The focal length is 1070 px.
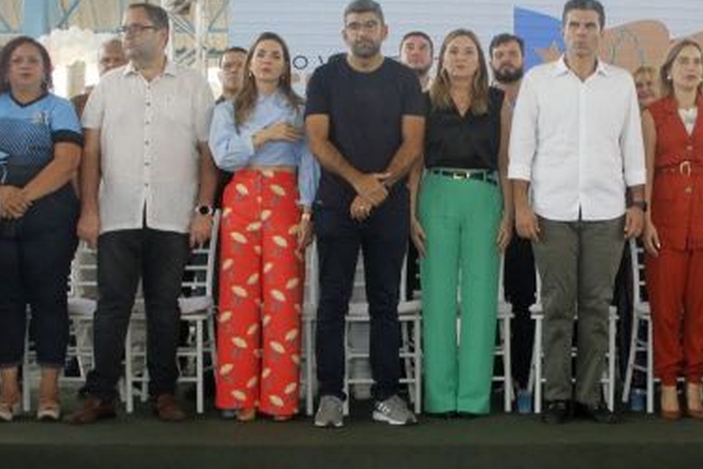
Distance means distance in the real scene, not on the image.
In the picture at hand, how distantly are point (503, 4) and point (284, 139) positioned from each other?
5.03m

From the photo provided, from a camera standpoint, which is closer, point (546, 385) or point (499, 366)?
point (546, 385)

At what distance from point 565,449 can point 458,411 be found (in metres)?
0.60

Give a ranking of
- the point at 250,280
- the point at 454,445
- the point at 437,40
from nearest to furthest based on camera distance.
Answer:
the point at 454,445
the point at 250,280
the point at 437,40

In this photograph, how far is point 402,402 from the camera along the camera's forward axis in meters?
3.31

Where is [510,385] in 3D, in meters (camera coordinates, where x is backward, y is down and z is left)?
(-3.63, 0.52, -0.54)

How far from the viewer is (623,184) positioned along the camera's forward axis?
130 inches

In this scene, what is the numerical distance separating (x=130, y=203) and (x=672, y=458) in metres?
1.82

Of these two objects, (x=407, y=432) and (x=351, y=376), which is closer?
(x=407, y=432)

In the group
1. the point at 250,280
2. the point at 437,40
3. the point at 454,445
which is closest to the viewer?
the point at 454,445

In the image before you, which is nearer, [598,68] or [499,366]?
[598,68]

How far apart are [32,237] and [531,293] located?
167cm

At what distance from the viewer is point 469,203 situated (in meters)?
3.40

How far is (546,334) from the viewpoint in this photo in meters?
3.30

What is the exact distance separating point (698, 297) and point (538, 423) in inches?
26.2

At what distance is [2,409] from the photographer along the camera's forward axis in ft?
11.3

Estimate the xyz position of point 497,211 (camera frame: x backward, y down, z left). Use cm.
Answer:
(-343, -8, -47)

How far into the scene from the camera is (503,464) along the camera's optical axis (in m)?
2.89

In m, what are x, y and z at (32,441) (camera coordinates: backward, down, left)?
(-3.07, 0.57, 0.86)

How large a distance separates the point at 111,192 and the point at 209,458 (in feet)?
3.25

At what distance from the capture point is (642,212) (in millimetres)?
3324

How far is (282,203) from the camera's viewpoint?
348cm

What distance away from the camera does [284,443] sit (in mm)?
2982
